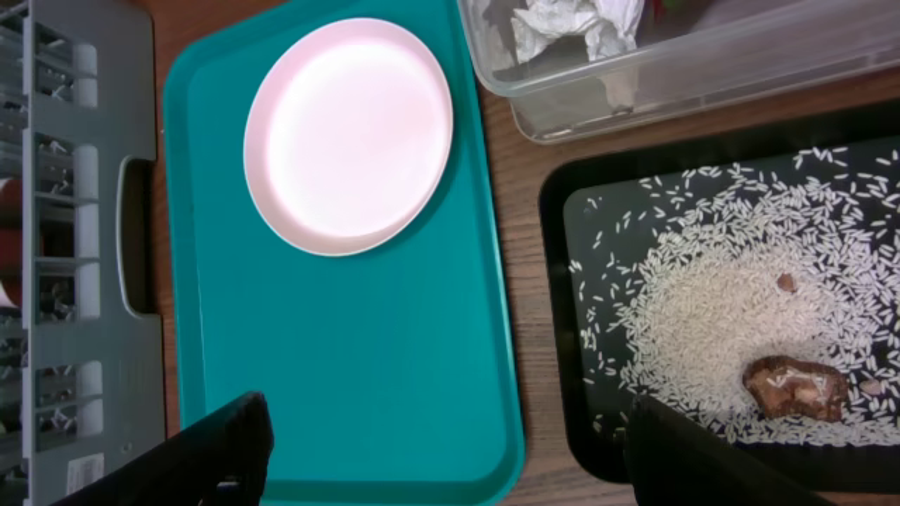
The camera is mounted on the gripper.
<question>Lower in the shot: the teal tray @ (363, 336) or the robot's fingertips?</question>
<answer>the robot's fingertips</answer>
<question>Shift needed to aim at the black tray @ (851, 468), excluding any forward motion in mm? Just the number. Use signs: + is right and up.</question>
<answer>(219, -138)</answer>
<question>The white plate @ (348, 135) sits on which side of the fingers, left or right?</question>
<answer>left</answer>
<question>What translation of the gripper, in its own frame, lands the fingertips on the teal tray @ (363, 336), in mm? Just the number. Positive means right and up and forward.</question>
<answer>(-66, -138, 224)</answer>
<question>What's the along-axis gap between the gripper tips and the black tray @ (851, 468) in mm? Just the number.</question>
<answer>104</answer>
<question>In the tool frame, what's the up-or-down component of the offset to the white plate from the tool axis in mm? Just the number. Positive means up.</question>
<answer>3</answer>
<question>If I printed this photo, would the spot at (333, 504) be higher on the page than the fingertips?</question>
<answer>no</answer>
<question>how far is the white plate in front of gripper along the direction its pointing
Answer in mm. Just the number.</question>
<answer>301</answer>
